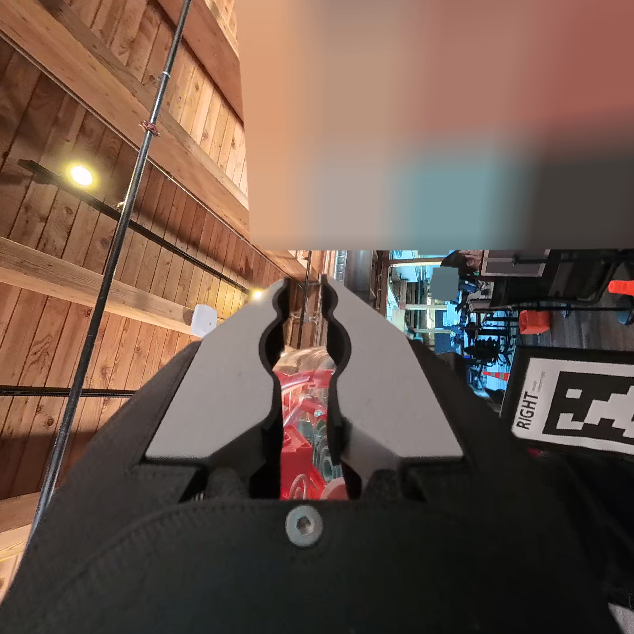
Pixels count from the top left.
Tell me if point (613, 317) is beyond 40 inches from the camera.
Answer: yes
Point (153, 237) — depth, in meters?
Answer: 2.356 meters
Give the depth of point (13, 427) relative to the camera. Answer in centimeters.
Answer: 163.4 centimeters
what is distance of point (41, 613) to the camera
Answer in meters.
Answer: 0.042 meters
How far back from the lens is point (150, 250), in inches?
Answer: 94.4 inches
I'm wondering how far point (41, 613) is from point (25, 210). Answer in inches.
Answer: 92.4 inches
